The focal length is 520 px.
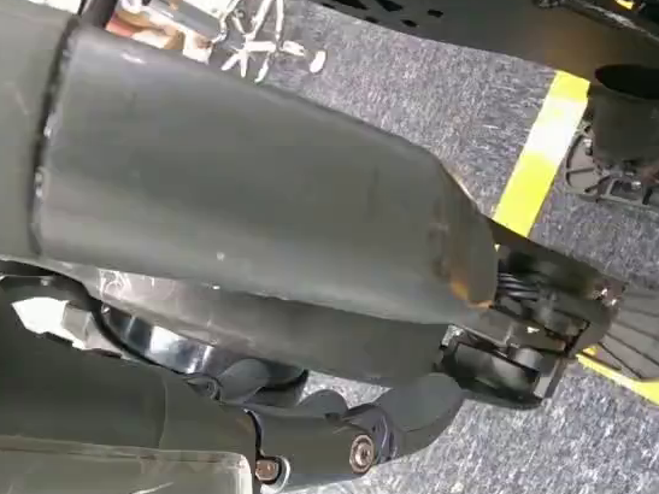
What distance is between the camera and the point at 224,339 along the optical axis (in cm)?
19.7

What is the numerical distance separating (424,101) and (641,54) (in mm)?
550

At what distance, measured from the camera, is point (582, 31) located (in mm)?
209

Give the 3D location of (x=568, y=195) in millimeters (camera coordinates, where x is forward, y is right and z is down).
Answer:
(570, 259, -56)

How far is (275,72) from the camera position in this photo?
3.290 feet

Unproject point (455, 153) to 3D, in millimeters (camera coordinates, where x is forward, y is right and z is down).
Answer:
(689, 165, -122)

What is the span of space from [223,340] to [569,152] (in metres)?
0.505

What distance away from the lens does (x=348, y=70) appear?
2.856 feet

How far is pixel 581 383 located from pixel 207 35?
88.1 cm

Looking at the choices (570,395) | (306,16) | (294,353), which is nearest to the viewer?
(294,353)

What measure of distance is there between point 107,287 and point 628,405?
1.579 ft

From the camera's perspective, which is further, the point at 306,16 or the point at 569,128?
the point at 306,16

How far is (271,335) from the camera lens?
0.196 metres

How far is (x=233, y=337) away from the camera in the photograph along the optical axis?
19.6cm

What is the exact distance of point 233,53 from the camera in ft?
3.446

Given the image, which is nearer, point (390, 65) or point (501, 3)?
point (501, 3)

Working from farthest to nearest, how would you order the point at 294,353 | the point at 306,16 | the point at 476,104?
1. the point at 306,16
2. the point at 476,104
3. the point at 294,353

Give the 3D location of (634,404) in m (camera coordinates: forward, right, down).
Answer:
(0.479, 0.283, 0.146)

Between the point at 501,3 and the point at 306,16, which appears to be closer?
the point at 501,3

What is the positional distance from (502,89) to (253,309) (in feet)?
1.897

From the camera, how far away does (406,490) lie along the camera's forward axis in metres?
0.603

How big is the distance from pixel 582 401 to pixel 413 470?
0.210m

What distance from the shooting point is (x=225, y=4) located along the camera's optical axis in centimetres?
109.0
